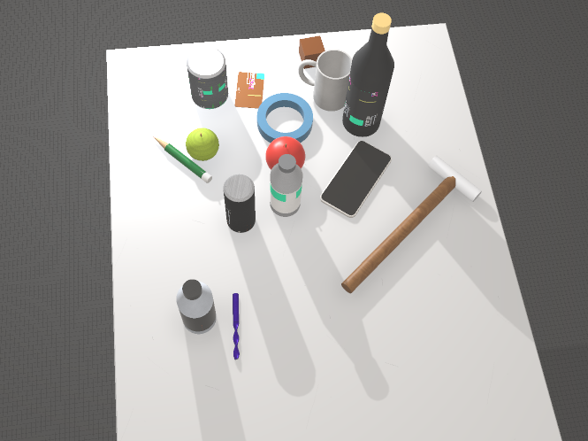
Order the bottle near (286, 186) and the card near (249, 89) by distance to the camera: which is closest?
the bottle

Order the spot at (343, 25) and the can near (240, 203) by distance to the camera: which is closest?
the can near (240, 203)

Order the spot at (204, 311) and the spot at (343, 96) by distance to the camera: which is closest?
the spot at (204, 311)

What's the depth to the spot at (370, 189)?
about 1.41 m

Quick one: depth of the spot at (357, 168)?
about 1.42 m

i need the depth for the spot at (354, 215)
about 1.38 m

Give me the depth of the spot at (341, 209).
about 1.39 m

